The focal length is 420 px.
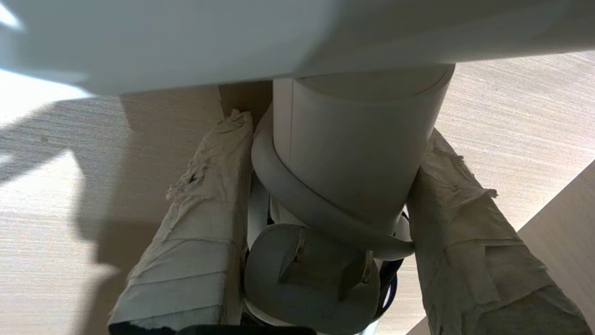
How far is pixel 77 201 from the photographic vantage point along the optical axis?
127mm

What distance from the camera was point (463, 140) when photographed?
0.488ft

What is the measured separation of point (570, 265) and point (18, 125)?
20.5 centimetres

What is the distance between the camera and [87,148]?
0.116m

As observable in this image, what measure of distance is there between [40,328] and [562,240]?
217 millimetres

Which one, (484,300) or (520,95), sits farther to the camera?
(520,95)

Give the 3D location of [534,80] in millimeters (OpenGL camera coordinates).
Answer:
(78, 29, -138)

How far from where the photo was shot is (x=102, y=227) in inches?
5.40

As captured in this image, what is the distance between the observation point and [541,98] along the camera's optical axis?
14.4 cm

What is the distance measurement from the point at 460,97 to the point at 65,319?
0.555 ft

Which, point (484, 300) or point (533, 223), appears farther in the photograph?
point (533, 223)

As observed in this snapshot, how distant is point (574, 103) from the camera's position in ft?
0.489

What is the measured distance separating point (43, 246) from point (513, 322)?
0.136 meters

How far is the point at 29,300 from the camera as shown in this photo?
0.152 meters

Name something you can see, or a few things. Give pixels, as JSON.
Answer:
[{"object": "plug", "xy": [309, 280]}]

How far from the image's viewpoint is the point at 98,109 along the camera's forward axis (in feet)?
0.365

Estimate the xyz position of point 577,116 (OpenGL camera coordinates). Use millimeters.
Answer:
(103, 19, -154)
